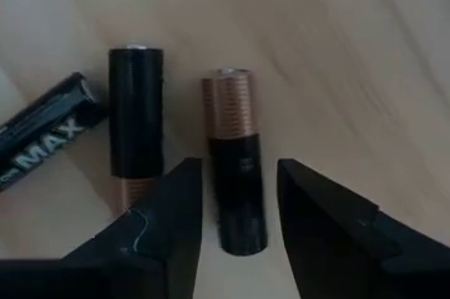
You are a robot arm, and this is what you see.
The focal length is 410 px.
Q: If the black battery at [135, 116] got shoved away from the copper-and-black battery at [231, 160], would it move to the right from the camera's view?
A: no
Q: Which way does the copper-and-black battery at [231, 160] slide in the picture if it's pulled away from the black battery at [135, 116], left or right?
A: right
Q: Relative to the gripper in the camera image, which side does the red-and-black battery at [15, 165] leave unoccupied, left or right?
A: right
Q: If the photo were rotated a quarter turn counterclockwise, would the red-and-black battery at [15, 165] end up nearer the bottom or top?
A: bottom
